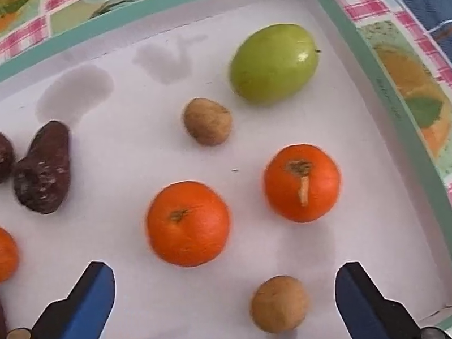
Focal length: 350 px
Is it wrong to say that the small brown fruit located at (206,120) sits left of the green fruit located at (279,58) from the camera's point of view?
no
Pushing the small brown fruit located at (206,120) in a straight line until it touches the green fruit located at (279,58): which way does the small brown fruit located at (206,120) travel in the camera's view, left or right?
right
